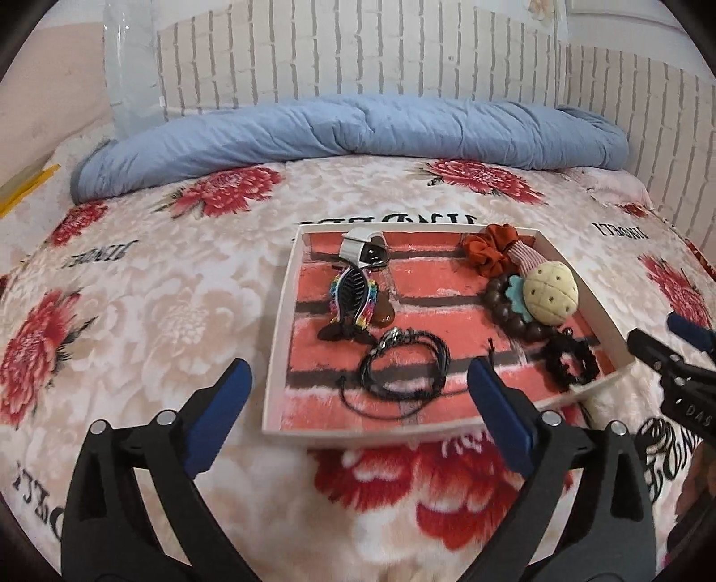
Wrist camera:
<question>depth from camera for pixel (201, 163)
A) 173.9 centimetres B) 100.4 centimetres C) 58.0 centimetres D) 33.5 centimetres</question>
<answer>C</answer>
<question>Camera-to-pixel (564, 179) range?
A) 15.0 centimetres B) 7.2 centimetres C) 31.1 centimetres D) 64.5 centimetres</question>
<answer>D</answer>
<question>Give me the depth of pixel (306, 77).
A) 19.1 centimetres B) 50.3 centimetres C) 81.7 centimetres D) 31.0 centimetres</question>
<answer>C</answer>
